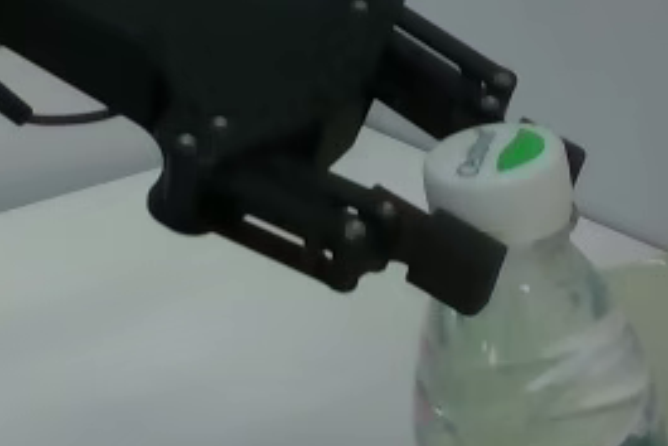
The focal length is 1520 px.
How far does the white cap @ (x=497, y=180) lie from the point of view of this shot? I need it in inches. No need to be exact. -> 14 inches
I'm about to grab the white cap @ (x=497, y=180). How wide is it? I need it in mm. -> 34 millimetres
